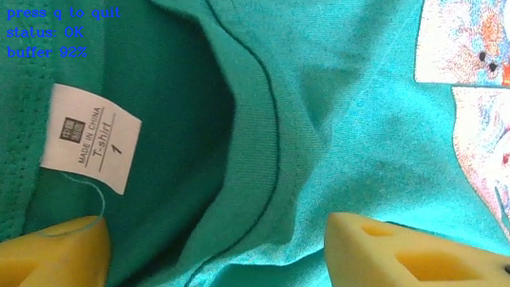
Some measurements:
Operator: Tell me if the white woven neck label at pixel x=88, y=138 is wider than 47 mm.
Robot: No
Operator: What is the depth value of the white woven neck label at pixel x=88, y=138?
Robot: Around 85 mm
